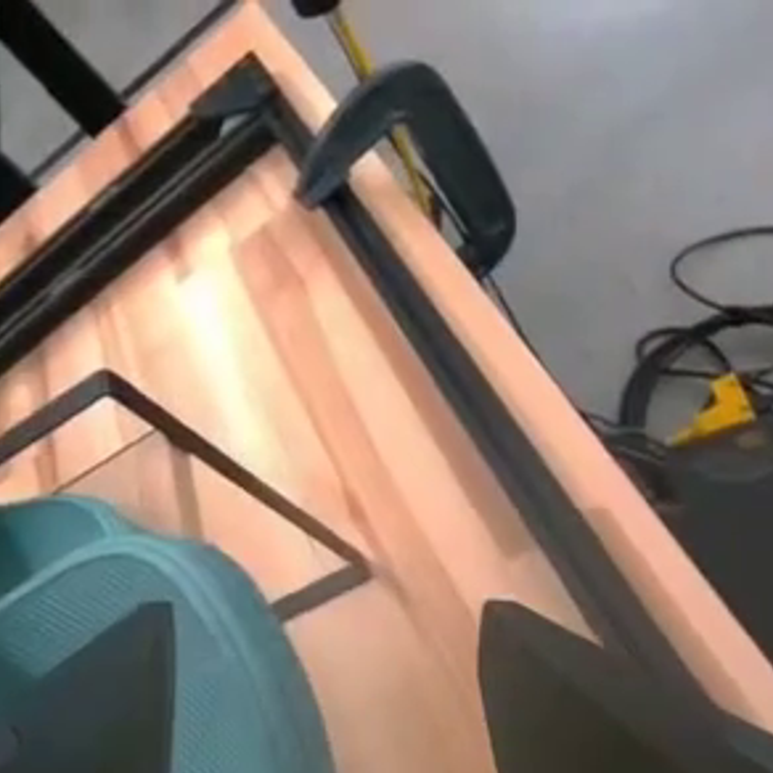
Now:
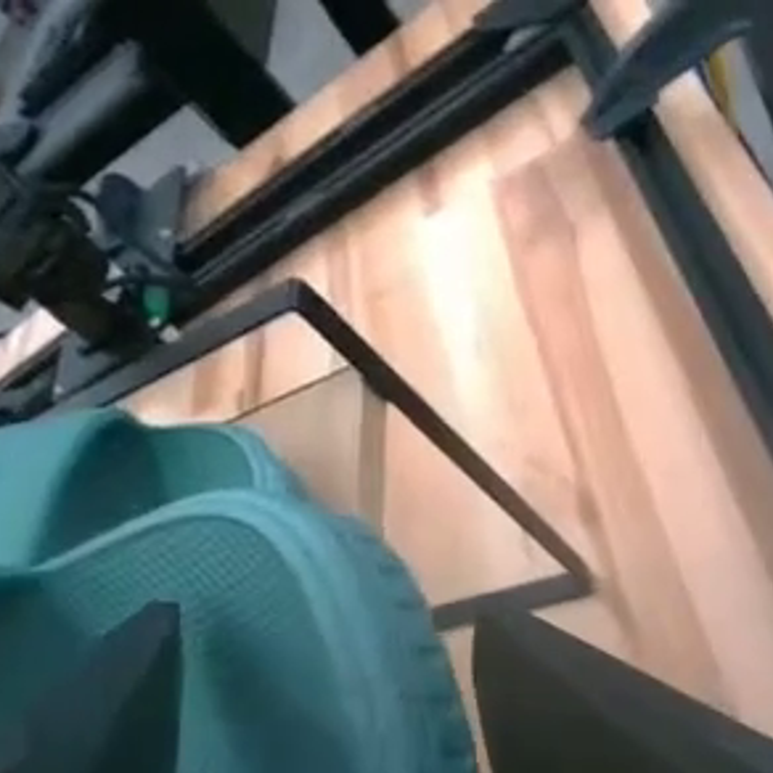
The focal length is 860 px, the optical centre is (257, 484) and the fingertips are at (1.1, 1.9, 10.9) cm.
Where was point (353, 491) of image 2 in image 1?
[178, 532]
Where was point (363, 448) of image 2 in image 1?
[179, 498]
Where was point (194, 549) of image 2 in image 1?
[98, 585]
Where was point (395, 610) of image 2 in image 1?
[254, 611]
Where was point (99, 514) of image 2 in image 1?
out of view
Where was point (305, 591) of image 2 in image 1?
[192, 603]
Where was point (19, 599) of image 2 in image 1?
out of view
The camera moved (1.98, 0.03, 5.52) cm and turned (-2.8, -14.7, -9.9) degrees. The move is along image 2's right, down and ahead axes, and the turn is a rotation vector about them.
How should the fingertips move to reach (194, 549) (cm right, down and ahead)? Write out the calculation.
Same point in image 1: (98, 585)
Lens distortion: small
Without the rotation = (98, 585) rotated by (2.8, 14.7, 9.9) degrees = (309, 532)
Shift in x = 309 − 194 = 115 px
Pixels from centre = 309 − 257 = 52 px
Depth = (focal length × move right − pixels from centre × move ahead) ÷ shift = (860 × 1.98 − 52 × 5.52) ÷ 115 = (1702.8 − 287.04) ÷ 115 = 1415.76 ÷ 115 = 12.3 cm
Right of the camera = (x − centre x) × depth ÷ focal length = (194 − 257) × 12.3 ÷ 860 = -0.9 cm
Down from the camera = (y − centre y) × depth ÷ focal length = (549 − 484) × 12.3 ÷ 860 = 0.9 cm
From the fingertips = (right, down, depth) − fingertips = (-0.9, 0.9, 12.3) − (1.1, 1.9, 10.9) = (-2.0, -1.0, 1.4) cm
Is that point where the fingertips would close? no
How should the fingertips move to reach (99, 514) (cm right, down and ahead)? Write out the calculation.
Same point in image 1: out of view, so can't triangulate
Estimated depth ≈ 21.1 cm
Right of the camera = (x − centre x) × depth ÷ focal length = (99 − 257) × 21.1 ÷ 860 = -3.9 cm
Down from the camera = (y − centre y) × depth ÷ focal length = (514 − 484) × 21.1 ÷ 860 = 0.7 cm
From the fingertips = (right, down, depth) − fingertips = (-3.9, 0.7, 21.1) − (1.1, 1.9, 10.9) = (-5.0, -1.2, 10.2) cm
Is that point where the fingertips would close? no
